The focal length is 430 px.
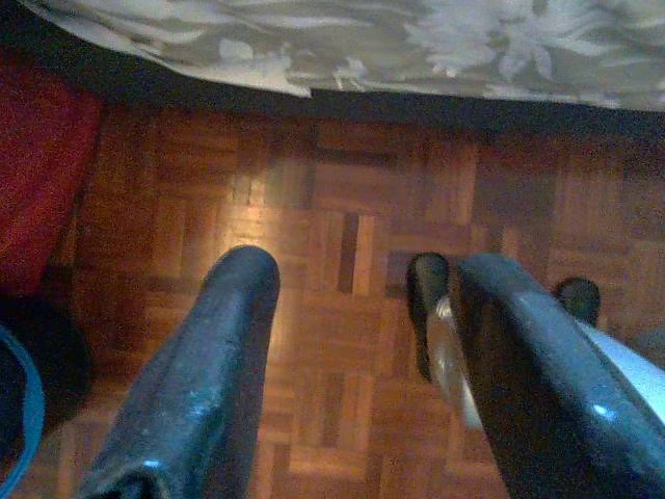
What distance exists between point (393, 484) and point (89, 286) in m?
0.589

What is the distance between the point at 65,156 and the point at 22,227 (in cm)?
11.2

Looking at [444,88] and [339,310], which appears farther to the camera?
[339,310]

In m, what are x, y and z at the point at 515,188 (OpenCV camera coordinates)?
(0.287, -0.095, 0.655)

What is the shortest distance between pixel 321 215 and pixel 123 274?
0.329 meters

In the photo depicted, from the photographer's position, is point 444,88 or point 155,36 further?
point 444,88

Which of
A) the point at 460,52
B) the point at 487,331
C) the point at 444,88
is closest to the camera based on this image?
the point at 487,331

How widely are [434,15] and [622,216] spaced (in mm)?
521

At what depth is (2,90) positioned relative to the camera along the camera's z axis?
0.469 m

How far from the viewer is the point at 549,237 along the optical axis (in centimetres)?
65.8

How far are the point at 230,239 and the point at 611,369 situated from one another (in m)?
0.633

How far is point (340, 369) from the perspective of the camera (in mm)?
669

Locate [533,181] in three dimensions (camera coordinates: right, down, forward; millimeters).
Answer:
(315, -106, 654)

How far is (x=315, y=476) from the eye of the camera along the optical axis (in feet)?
2.229

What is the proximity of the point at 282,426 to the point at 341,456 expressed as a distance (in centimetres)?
10.9

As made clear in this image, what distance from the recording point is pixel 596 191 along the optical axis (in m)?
0.655

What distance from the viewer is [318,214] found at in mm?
657

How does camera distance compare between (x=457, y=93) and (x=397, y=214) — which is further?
(x=397, y=214)

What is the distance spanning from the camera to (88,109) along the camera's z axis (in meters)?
0.594

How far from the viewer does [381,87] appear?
0.456 m

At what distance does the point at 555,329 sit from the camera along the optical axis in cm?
6.7

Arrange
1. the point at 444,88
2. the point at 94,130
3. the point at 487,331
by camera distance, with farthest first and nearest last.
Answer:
the point at 94,130
the point at 444,88
the point at 487,331

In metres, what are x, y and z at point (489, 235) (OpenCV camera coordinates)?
(0.246, -0.021, 0.657)
